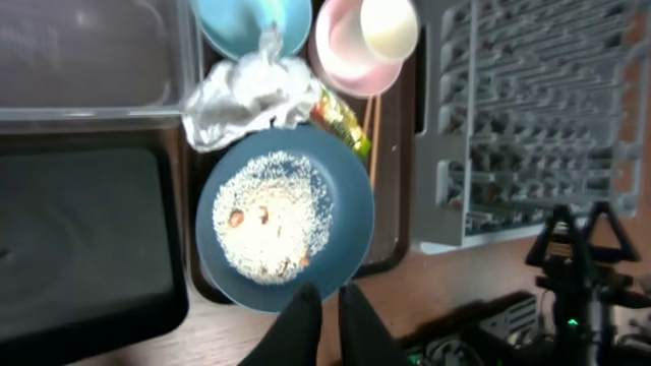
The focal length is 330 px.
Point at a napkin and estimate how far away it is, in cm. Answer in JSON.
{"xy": [249, 97], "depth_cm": 31.8}
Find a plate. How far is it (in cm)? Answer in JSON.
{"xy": [358, 220], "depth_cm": 41.1}
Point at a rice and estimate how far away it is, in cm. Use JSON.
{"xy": [271, 220], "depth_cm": 38.6}
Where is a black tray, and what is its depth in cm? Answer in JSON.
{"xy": [92, 234], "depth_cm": 30.4}
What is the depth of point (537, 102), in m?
0.558
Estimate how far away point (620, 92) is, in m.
0.639
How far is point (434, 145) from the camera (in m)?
0.435
